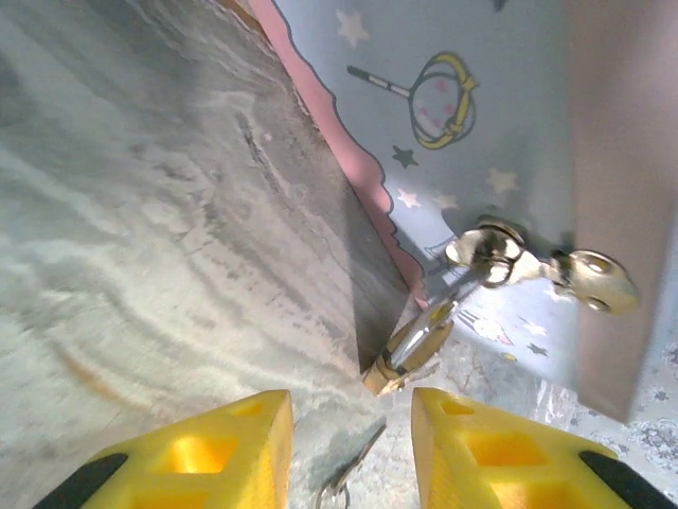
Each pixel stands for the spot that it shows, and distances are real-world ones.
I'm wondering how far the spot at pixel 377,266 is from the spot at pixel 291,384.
4.6 cm
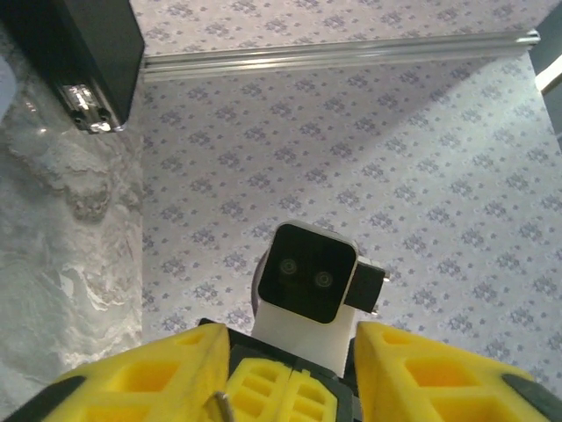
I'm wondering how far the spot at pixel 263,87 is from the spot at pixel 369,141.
28.5 cm
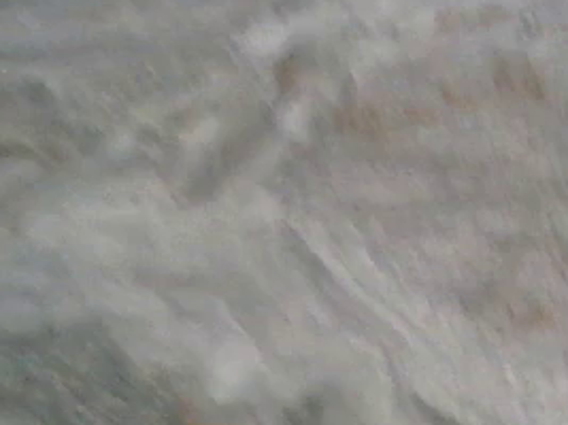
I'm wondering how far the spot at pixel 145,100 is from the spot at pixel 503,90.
9.9 cm
